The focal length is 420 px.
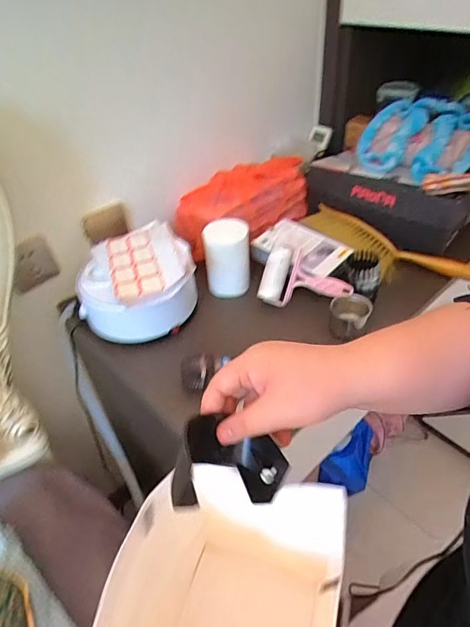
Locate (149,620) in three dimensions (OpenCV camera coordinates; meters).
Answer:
(-0.090, 0.321, 0.438)

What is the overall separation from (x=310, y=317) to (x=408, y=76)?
0.82m

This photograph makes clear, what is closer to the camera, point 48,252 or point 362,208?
point 48,252

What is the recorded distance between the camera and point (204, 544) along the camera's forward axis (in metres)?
0.48

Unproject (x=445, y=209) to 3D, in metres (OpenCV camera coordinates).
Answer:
(0.395, -0.195, 0.784)

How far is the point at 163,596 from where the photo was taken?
1.489 feet

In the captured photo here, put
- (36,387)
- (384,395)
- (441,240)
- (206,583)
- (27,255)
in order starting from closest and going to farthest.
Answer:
1. (384,395)
2. (206,583)
3. (27,255)
4. (441,240)
5. (36,387)

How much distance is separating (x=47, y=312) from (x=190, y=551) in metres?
0.69

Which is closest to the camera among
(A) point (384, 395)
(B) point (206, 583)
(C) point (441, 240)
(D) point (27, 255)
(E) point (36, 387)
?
(A) point (384, 395)

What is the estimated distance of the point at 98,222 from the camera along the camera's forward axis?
783mm

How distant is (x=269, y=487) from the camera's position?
29.8 centimetres

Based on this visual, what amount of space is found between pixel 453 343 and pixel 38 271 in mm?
688

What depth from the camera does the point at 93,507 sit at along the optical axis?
2.502ft

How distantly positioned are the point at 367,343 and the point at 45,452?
2.412ft

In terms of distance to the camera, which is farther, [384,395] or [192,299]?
[192,299]

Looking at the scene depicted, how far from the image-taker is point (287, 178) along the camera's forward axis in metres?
0.90

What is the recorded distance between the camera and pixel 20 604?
1.782 feet

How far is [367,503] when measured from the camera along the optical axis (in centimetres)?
126.6

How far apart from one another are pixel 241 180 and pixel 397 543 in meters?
1.09

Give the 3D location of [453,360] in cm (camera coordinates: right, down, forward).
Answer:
(15.1, 3.3, 29.0)

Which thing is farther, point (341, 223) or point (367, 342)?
point (341, 223)

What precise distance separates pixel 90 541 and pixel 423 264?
79.4 centimetres

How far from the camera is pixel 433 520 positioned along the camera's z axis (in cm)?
118.9
